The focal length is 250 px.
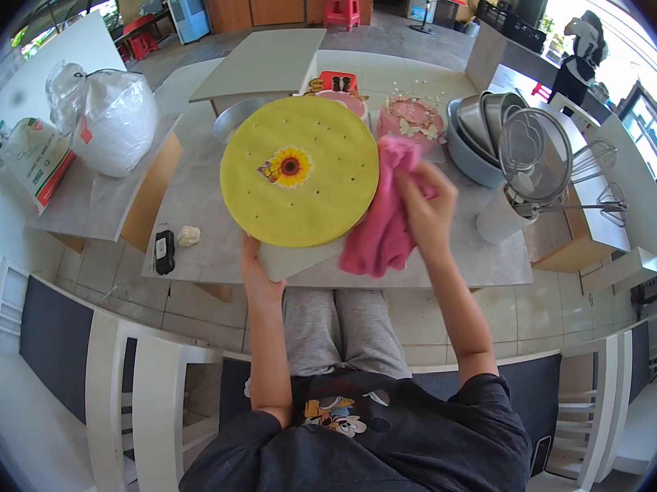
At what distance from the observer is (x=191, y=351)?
0.43 meters

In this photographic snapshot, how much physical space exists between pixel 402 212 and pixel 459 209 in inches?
15.76

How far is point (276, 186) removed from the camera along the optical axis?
0.26 m

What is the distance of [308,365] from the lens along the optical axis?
1.514 feet

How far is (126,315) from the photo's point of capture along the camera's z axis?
0.88m

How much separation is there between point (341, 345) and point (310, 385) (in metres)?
0.15

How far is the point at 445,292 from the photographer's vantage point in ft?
0.99

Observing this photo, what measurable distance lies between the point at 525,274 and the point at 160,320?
4.409 ft

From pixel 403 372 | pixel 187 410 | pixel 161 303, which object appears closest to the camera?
pixel 403 372

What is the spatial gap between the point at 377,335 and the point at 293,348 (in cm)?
17.4

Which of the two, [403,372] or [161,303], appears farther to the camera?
[161,303]

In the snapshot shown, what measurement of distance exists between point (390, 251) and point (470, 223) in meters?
0.39

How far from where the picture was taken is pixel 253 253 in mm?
332

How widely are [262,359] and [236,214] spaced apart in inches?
8.24

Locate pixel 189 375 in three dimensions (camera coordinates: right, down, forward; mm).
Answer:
(-530, 488, 763)

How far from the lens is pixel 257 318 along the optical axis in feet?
1.08

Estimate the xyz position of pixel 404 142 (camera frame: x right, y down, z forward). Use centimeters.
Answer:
(8.5, -11.7, 25.8)

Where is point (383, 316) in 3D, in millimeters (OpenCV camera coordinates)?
(116, 150, 511)

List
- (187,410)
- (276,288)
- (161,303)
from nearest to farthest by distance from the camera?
(276,288) → (187,410) → (161,303)

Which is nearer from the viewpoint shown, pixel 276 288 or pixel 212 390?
pixel 276 288

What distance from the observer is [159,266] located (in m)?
0.48

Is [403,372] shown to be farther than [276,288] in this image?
Yes

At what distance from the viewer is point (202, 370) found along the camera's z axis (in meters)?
0.81
